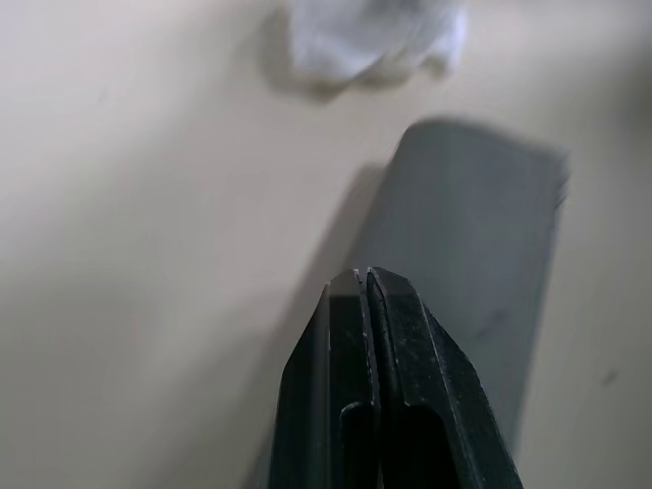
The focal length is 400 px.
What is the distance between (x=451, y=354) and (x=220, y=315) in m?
0.08

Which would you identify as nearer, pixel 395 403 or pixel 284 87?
pixel 395 403

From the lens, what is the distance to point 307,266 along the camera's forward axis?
0.460 feet

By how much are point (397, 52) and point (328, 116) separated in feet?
0.14

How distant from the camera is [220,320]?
129 mm

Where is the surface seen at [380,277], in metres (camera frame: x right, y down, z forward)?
(0.011, 0.006, 0.081)

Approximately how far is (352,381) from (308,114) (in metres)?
0.14

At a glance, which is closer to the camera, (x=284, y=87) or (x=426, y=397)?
(x=426, y=397)

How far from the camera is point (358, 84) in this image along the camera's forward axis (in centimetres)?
18.3

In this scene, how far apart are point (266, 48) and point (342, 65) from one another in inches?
1.76

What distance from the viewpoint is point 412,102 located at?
0.18 meters

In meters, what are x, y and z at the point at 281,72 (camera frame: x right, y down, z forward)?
(-0.021, -0.080, 0.184)

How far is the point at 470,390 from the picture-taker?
0.203 ft

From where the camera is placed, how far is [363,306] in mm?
76

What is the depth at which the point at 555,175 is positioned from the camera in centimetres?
14.0

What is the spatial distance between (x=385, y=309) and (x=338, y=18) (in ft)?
0.46

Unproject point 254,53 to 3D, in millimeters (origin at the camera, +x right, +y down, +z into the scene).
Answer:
(-34, -92, 189)

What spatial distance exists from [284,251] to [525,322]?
0.261 feet

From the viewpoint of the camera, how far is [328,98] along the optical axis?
178 mm

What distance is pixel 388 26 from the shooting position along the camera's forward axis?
16.7cm
